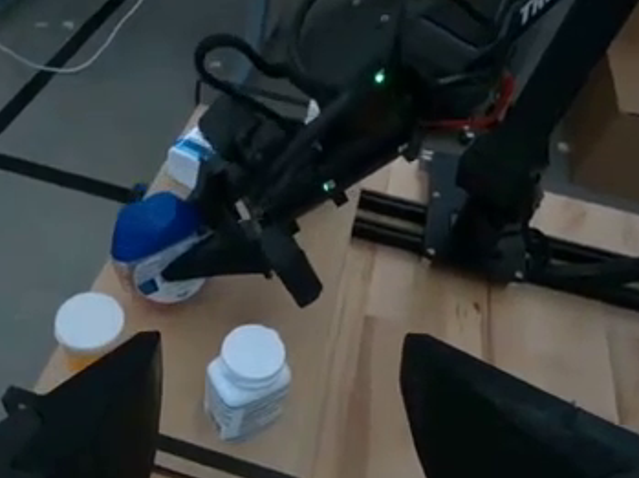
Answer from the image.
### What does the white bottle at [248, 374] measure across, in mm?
Just about 51 millimetres.

